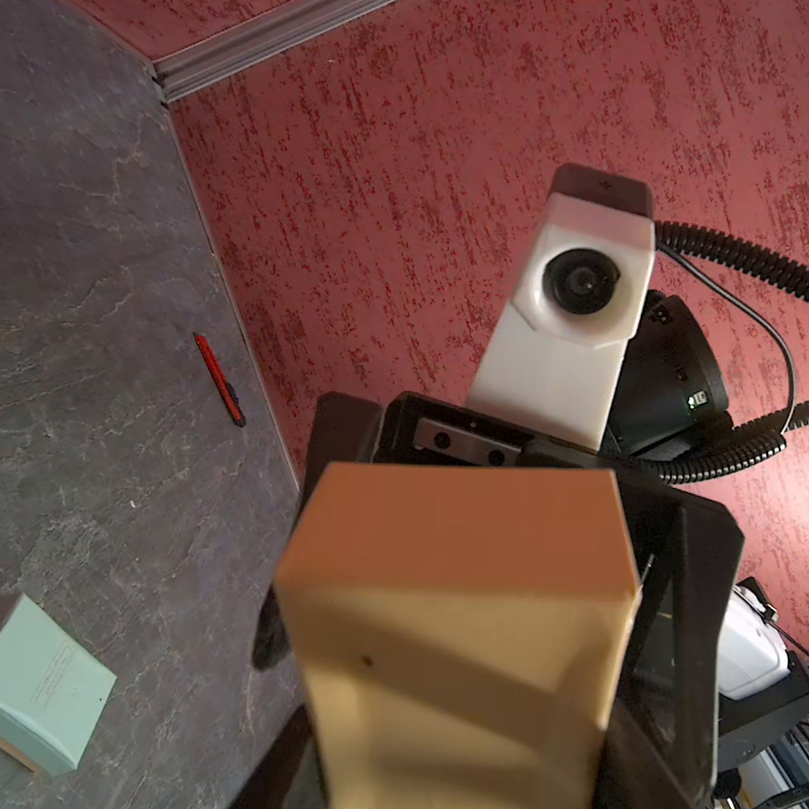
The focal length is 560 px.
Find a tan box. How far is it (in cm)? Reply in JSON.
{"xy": [455, 580], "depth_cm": 7.3}
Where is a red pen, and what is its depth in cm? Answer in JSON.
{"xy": [226, 392], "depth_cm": 61.3}
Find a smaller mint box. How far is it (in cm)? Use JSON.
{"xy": [26, 688], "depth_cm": 28.8}
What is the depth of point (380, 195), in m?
0.762
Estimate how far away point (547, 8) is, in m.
0.706
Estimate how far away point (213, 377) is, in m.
0.606
